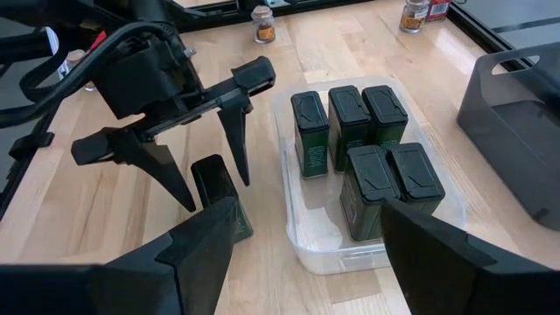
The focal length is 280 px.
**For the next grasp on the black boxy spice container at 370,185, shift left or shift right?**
Right.

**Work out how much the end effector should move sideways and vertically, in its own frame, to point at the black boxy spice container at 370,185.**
Right 0.062 m / down 0.046 m.

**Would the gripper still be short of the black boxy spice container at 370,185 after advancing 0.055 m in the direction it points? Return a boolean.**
True

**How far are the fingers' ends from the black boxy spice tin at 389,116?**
0.200 m.

